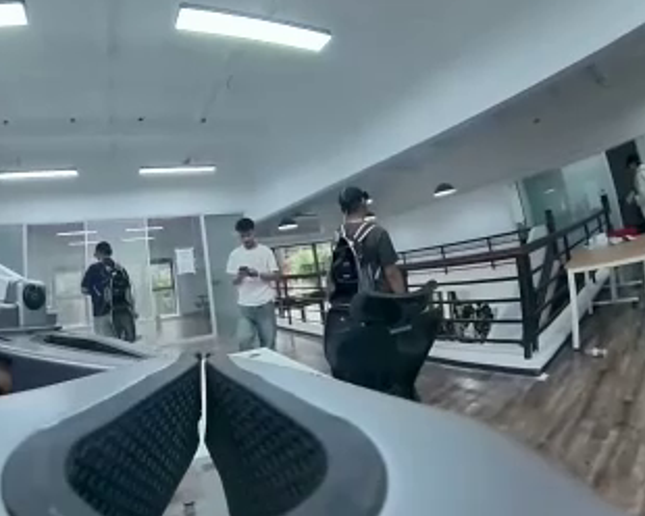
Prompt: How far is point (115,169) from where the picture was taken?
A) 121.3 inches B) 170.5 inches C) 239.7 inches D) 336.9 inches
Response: B

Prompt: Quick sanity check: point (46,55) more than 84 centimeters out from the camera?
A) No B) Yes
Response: B

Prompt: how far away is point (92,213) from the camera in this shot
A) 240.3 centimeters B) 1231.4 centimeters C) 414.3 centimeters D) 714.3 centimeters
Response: C

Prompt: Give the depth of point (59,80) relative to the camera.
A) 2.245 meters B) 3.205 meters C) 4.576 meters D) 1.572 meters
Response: A

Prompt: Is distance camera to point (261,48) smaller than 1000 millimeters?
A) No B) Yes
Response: A

